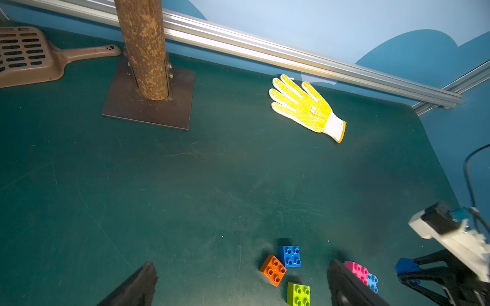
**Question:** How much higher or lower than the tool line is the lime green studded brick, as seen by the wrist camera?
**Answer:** Estimate: 21.9 centimetres down.

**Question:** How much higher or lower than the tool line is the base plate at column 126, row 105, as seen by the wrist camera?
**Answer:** Estimate: 3.2 centimetres up.

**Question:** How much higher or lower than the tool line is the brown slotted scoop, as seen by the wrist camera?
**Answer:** Estimate: 10.0 centimetres up.

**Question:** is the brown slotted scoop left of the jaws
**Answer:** yep

